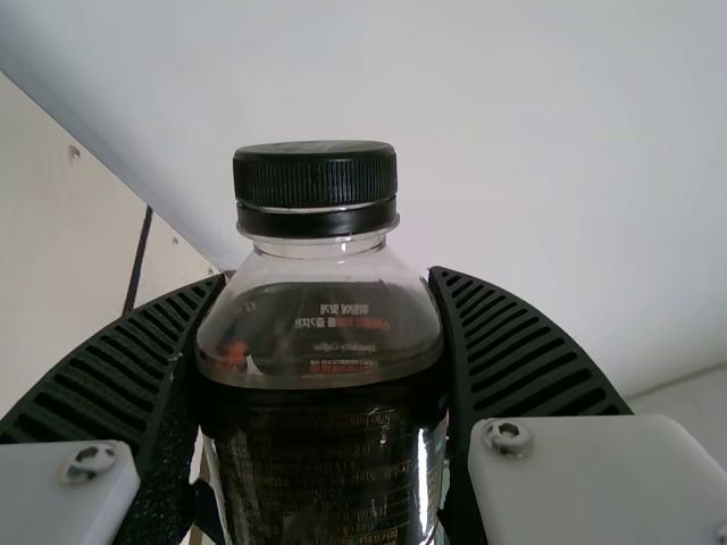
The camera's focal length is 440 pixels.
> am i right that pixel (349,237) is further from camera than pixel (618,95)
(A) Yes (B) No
B
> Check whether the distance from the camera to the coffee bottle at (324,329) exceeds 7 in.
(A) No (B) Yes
A
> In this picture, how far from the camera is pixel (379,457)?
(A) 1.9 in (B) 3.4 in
B
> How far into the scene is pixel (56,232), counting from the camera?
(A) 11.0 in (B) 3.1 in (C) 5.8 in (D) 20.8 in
D
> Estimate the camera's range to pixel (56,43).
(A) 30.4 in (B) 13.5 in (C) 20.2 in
C
